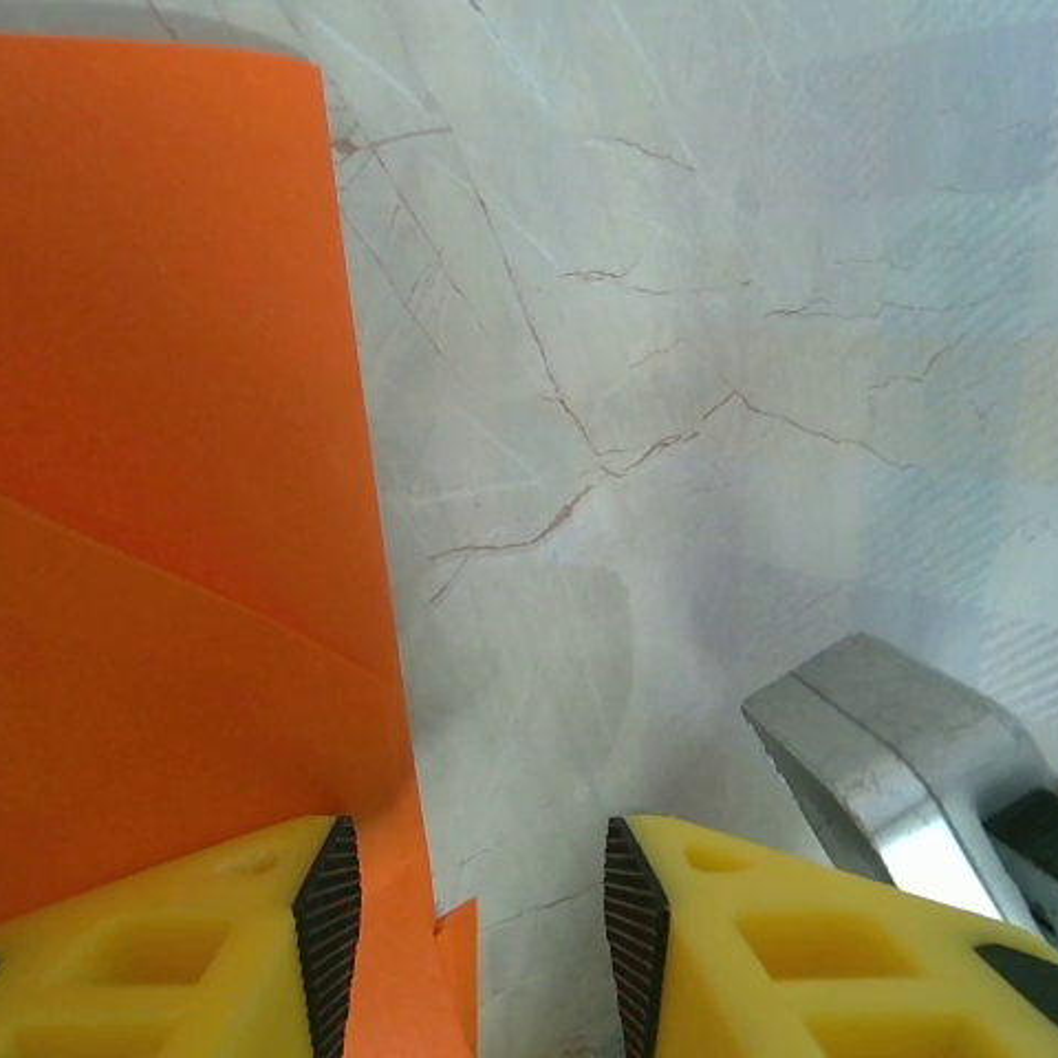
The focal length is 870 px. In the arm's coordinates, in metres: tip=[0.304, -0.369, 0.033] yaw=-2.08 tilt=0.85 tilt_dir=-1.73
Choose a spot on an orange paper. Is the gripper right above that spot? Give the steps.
Orange paper: pixel (91, 649)
Spot straight below the gripper: (389, 813)
Error right in the image ≈ -0.032 m
Error up in the image ≈ 0.028 m
Image right, in the arm's axes = (cos(yaw), sin(yaw)) = (cos(-2.08), sin(-2.08)) = (-0.487, -0.873)
Image up, in the arm's axes = (-sin(yaw), cos(yaw)) = (0.873, -0.487)
Move = error right × image right + error up × image up = -0.032 × (-0.487, -0.873) + 0.028 × (0.873, -0.487) = (0.040, 0.014) m
Target = tip + move = (0.304, -0.369) + (0.040, 0.014) = (0.344, -0.355) m
Length of the move = √(0.040² + 0.014²) = 0.042 m
Lined up (within 0.02 m)? 0.042 ≥ 0.02, so no
